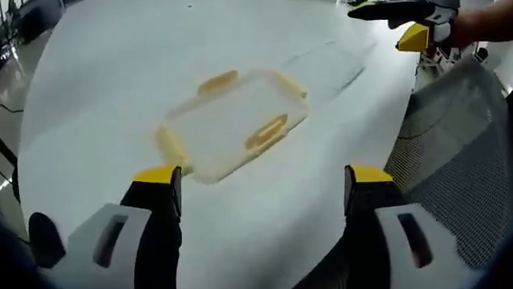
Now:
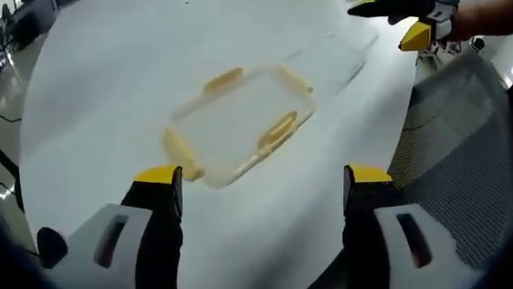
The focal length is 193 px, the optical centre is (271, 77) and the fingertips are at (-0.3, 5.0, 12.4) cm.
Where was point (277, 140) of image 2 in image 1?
[266, 142]
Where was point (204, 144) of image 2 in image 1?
[196, 142]
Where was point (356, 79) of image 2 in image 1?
[352, 85]
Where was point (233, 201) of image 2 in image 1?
[221, 198]
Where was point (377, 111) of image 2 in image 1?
[376, 118]
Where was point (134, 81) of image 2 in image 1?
[133, 80]
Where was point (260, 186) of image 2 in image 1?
[247, 185]
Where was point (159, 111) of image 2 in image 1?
[154, 110]
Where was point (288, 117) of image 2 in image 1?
[277, 120]
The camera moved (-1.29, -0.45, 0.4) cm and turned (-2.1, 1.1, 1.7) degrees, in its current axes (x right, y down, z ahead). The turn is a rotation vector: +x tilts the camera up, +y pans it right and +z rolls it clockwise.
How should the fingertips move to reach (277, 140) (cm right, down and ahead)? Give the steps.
In image 1: (266, 142)
Lens distortion: small
With the camera's turn undone = (266, 142) rotated by (2.1, -1.1, -1.7) degrees = (264, 134)
Disparity in x = 264 − 277 = -13 px
Pixels from centre = 264 − 271 = -7 px
Depth = (focal length × move right − pixels from centre × move ahead) / disparity = (193 × (-1.29) − (-7) × 0.4) / (-13) = (-248.97 − (-2.8)) / (-13) = -246.17 / (-13) = 18.9 cm
Right of the camera ≈ 0.6 cm
Down from the camera ≈ 6.4 cm
Offset = (right, down, depth) − fingertips = (0.6, 6.4, 18.9) − (-0.3, 5.0, 12.4) = (0.9, 1.4, 6.5) cm
Between the fingers? no
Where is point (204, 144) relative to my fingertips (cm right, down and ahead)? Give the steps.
In image 1: (196, 142)
Lens distortion: too large to triangulate
Estimated depth ≈ 19.3 cm
Right of the camera ≈ -7.3 cm
Down from the camera ≈ 7.3 cm
Offset = (right, down, depth) − fingertips = (-7.3, 7.3, 19.3) − (-0.3, 5.0, 12.4) = (-7.0, 2.3, 6.9) cm
Between the fingers? no
